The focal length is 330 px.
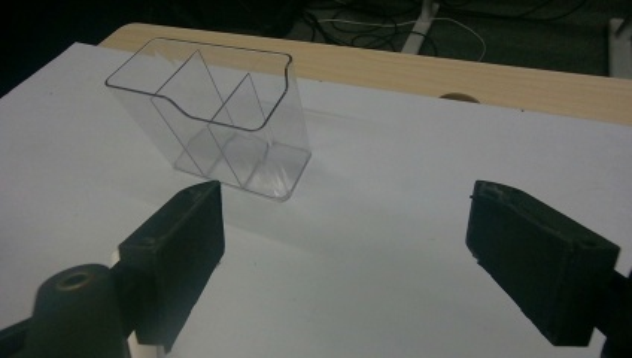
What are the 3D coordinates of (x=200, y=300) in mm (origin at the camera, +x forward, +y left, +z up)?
(231, 82, -88)

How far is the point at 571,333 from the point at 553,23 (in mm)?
1755

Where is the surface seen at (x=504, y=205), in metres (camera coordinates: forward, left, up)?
(0.080, -0.047, -0.007)

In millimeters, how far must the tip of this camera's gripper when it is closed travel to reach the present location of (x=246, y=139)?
119

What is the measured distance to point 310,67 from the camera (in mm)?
411

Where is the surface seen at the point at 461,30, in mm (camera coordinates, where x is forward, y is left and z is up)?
(1419, -643, 651)

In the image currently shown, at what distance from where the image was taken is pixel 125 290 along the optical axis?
2.47 inches

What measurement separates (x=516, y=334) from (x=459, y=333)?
0.033m

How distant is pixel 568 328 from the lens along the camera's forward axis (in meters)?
0.066

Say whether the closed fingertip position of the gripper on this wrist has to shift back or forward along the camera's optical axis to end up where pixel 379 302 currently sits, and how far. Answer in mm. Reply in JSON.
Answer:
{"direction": "forward", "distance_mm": 103}

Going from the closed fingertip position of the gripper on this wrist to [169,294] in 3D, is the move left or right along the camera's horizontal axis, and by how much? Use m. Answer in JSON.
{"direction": "left", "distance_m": 0.039}

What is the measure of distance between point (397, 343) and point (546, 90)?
303 mm

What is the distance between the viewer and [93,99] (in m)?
0.399

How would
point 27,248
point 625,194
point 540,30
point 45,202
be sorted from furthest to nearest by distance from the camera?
1. point 540,30
2. point 45,202
3. point 27,248
4. point 625,194

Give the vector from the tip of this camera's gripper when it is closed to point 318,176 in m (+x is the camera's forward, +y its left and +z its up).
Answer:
(0.170, 0.006, 0.008)

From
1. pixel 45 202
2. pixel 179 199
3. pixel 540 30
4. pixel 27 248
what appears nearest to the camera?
pixel 179 199

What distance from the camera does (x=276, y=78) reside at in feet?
0.773

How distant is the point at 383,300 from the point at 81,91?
1.450 feet

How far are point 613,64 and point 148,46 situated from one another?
1.521 meters

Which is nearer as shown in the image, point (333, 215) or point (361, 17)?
point (333, 215)

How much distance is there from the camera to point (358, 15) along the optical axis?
1.534 m

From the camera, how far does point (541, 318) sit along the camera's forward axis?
7.0 cm

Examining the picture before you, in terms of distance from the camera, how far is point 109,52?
18.11 inches

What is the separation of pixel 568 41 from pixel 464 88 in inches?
53.03

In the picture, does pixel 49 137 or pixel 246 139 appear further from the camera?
pixel 49 137

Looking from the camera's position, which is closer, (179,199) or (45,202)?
(179,199)

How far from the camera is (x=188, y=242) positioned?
0.242ft
